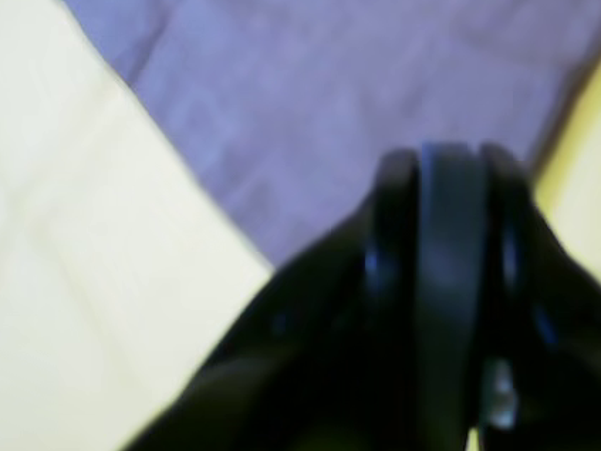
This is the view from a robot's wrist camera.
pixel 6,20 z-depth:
426 millimetres
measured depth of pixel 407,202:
95 millimetres
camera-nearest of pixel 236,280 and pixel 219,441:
pixel 219,441
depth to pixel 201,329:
291 millimetres
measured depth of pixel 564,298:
84 millimetres
